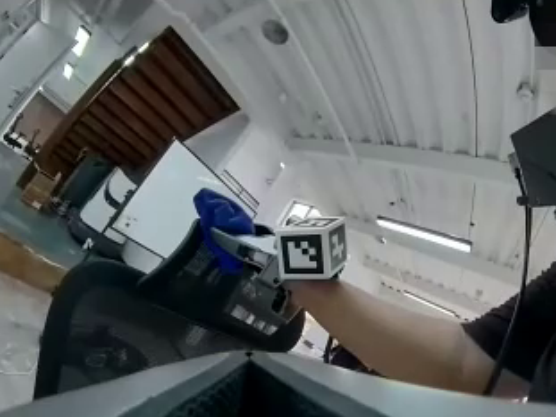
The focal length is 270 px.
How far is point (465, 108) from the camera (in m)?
1.60
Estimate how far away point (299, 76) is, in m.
2.39
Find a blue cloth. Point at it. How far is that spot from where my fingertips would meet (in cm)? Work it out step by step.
Where the fingertips would meet: pixel (268, 348), depth ≈ 11.0 cm
Blue cloth: pixel (217, 212), depth ≈ 39.1 cm
Forward = object depth − fingertip depth = 39.1 − 11.0 = 28.1 cm
Right of the fingertips ≈ -5.5 cm
Down from the fingertips ≈ -7.1 cm
Distance = √(forward² + right² + down²) = √(28.1² + (-5.5)² + (-7.1)²) = 29.5 cm
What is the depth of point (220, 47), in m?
2.40
